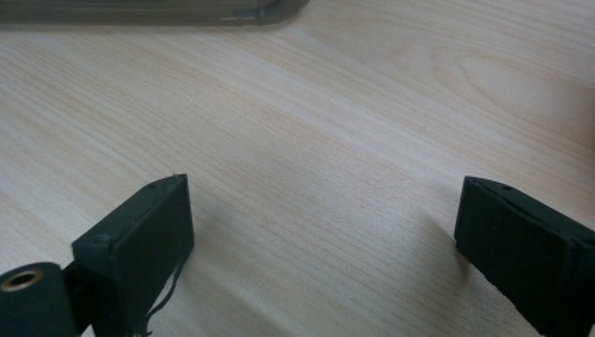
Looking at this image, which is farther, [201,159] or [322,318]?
[201,159]

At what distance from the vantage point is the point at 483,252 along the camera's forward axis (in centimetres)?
7.9

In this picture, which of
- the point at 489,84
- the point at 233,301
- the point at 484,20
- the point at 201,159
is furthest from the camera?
the point at 484,20

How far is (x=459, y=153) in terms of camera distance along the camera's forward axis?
0.386 feet

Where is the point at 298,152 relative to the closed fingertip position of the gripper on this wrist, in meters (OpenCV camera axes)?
(-0.008, -0.013, 0.004)

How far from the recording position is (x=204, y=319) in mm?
89

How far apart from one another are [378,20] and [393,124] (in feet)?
0.215

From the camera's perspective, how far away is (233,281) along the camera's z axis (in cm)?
9.4

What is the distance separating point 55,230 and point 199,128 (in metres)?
0.059

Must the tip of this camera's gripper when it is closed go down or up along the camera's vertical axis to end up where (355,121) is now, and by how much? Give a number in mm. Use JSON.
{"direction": "up", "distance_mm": 25}

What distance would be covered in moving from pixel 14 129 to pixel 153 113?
0.053m

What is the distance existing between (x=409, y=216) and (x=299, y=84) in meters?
0.070

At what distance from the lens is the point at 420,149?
0.387 feet

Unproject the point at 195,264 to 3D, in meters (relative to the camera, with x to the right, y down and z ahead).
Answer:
(-0.032, 0.030, 0.096)

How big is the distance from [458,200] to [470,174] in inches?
0.49

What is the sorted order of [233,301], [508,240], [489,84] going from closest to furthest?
[508,240]
[233,301]
[489,84]

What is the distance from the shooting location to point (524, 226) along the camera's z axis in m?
0.066

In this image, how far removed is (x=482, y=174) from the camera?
4.46 inches

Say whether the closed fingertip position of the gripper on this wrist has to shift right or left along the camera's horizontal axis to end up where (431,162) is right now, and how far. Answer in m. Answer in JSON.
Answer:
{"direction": "right", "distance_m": 0.042}

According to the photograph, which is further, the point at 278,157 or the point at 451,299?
the point at 278,157

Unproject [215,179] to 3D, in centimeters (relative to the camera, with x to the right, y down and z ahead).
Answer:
(-2.9, 0.4, 11.0)

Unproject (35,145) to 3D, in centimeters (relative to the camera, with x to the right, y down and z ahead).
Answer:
(-10.0, -0.9, 11.6)

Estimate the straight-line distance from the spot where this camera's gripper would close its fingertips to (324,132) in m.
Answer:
0.022

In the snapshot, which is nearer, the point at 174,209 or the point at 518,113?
the point at 174,209

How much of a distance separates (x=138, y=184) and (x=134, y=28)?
0.285ft

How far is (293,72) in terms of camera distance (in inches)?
5.36

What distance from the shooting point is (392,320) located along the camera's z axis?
0.090 meters
